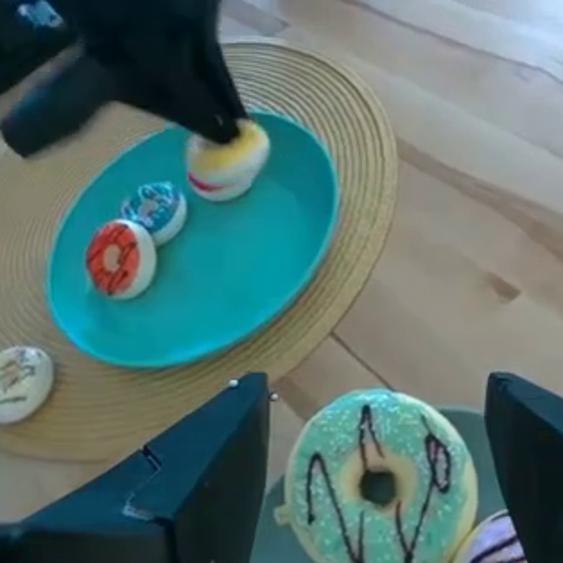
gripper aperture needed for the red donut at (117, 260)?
I'd say 4.3 cm.
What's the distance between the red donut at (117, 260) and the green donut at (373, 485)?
The distance is about 21.2 cm.
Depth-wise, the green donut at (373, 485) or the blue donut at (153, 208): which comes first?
Should be the green donut.
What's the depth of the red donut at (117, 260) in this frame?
The red donut at (117, 260) sits about 36.0 cm away.
